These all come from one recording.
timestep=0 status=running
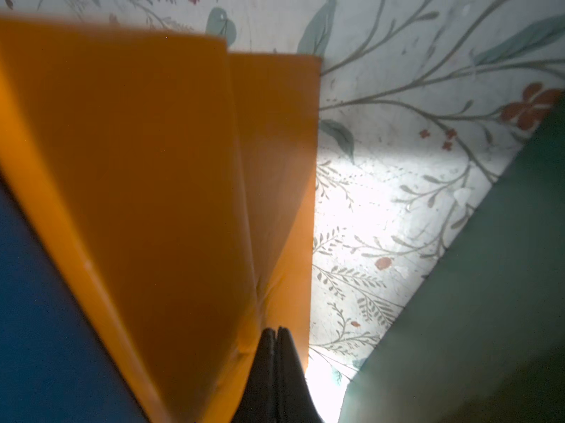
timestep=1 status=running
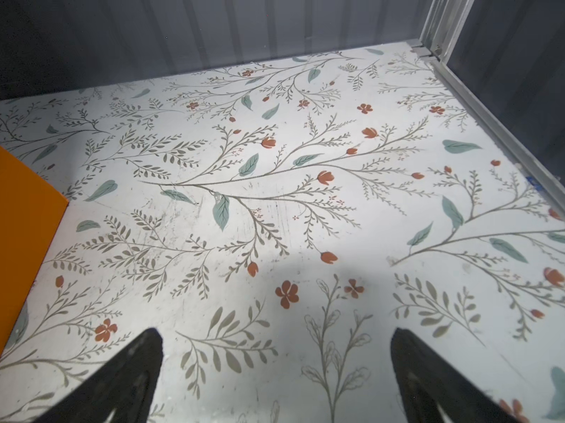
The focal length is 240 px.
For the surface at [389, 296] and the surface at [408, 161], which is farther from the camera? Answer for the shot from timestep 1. surface at [408, 161]
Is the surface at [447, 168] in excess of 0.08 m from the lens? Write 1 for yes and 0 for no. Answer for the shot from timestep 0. 1
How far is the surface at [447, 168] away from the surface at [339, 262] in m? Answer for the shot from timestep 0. 0.082
